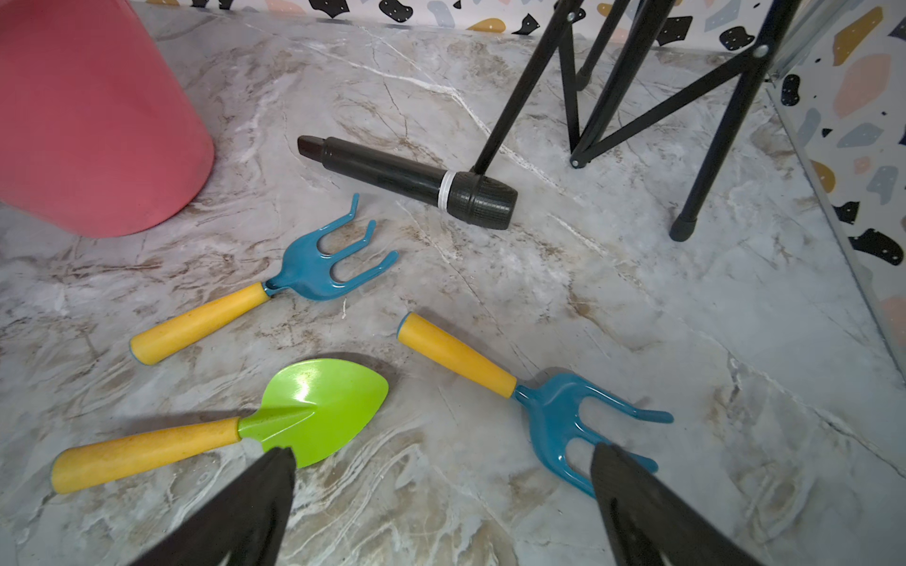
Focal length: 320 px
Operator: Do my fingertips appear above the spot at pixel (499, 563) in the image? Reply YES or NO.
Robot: YES
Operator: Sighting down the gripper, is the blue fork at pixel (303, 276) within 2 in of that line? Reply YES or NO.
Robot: NO
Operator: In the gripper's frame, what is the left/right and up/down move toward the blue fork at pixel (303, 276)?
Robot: 5.2 in left, then 1.5 in down
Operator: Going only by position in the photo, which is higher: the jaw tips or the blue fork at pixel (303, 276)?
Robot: the blue fork at pixel (303, 276)
